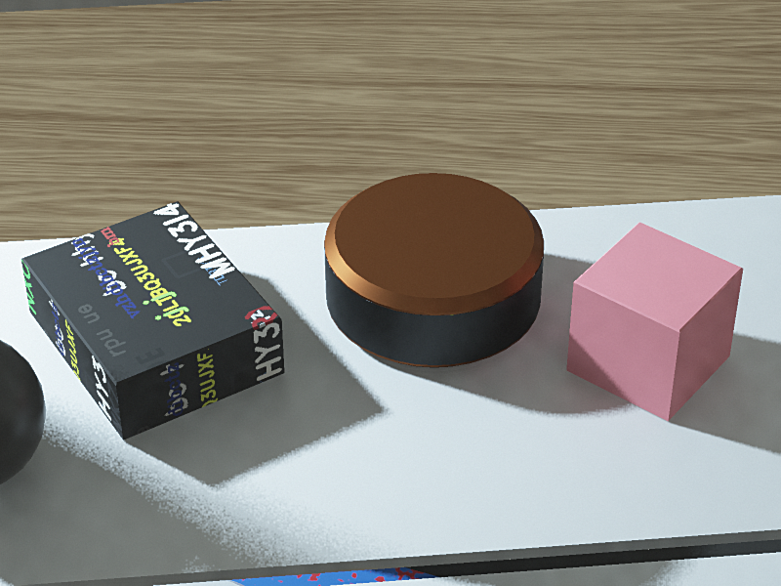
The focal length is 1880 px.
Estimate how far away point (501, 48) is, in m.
3.01
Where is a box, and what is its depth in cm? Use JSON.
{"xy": [153, 318], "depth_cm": 69.5}
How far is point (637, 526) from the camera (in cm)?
65.5
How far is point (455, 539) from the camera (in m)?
0.65
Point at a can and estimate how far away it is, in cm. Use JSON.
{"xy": [433, 270], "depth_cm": 70.7}
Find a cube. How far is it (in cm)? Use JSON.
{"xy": [653, 319], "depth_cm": 67.0}
